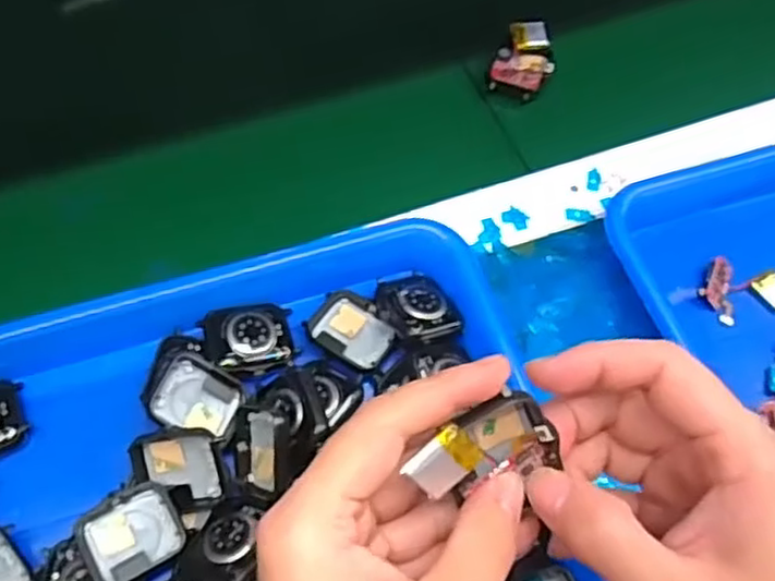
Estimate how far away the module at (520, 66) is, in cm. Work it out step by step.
Endpoints: (527, 20), (527, 103)
Real span ≈ 5.3 cm
Span in the image = 103 − 20 = 83 px
Focal length ≈ 740 px
Distance from the camera = focal length × real span / span in the image = 740 × 5.3 / 83 = 47.3 cm
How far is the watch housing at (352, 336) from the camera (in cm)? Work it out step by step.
Endpoints: (320, 306), (386, 358)
Real span ≈ 4.4 cm
Span in the image = √((386 − 320)² + (358 − 306)²) = 84 px
Distance from the camera = focal length × real span / span in the image = 740 × 4.4 / 84 = 38.8 cm
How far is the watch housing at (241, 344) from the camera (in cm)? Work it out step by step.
Endpoints: (202, 341), (293, 341)
Real span ≈ 4.6 cm
Span in the image = 293 − 202 = 91 px
Distance from the camera = focal length × real span / span in the image = 740 × 4.6 / 91 = 37.4 cm
